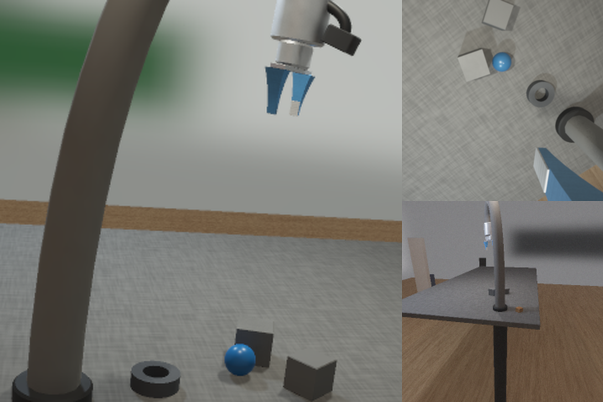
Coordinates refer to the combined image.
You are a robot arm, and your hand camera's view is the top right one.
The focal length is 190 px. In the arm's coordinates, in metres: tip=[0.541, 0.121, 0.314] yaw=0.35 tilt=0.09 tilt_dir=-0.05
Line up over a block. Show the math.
Block: pixel (473, 64)
Spot straight below the gripper: (466, 68)
Gap right in the image ≈ 0.015 m
Gap up in the image ≈ 0.008 m
Image right, in the arm's axes = (cos(yaw), sin(yaw)) = (cos(0.35), sin(0.35)) = (0.939, 0.343)
Image up, in the arm's axes = (-sin(yaw), cos(yaw)) = (-0.343, 0.939)
Move = gap right × image right + gap up × image up = 0.015 × (0.939, 0.343) + 0.008 × (-0.343, 0.939) = (0.011, 0.013) m
Goal = tip + move = (0.541, 0.121) + (0.011, 0.013) = (0.552, 0.134) m
Length of the move = √(0.011² + 0.013²) = 0.017 m
Lined up before the move (within 0.02 m)? 0.017 < 0.02, so yes
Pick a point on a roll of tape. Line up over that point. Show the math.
Roll of tape: pixel (545, 98)
Spot straight below the gripper: (466, 68)
Gap right in the image ≈ 0.180 m
Gap up in the image ≈ -0.066 m
Image right, in the arm's axes = (cos(yaw), sin(yaw)) = (cos(0.35), sin(0.35)) = (0.939, 0.343)
Image up, in the arm's axes = (-sin(yaw), cos(yaw)) = (-0.343, 0.939)
Move = gap right × image right + gap up × image up = 0.180 × (0.939, 0.343) + (-0.066) × (-0.343, 0.939) = (0.192, 0.000) m
Goal = tip + move = (0.541, 0.121) + (0.192, 0.000) = (0.733, 0.121) m
Length of the move = √(0.192² + 0.000²) = 0.192 m
Lined up before the move (within 0.02 m)? 0.192 ≥ 0.02, so no
